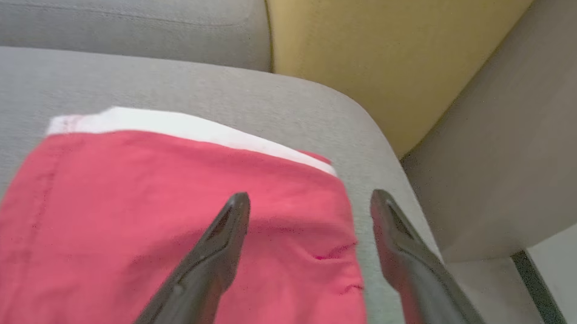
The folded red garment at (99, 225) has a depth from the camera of 17.5 centimeters.
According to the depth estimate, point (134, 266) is 16.6 centimeters from the camera.
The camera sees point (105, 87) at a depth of 25.4 centimeters.
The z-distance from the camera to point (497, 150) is 43.2 centimeters.
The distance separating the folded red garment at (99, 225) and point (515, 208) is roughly 50.9 centimeters.
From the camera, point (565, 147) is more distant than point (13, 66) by 9.4 centimeters.
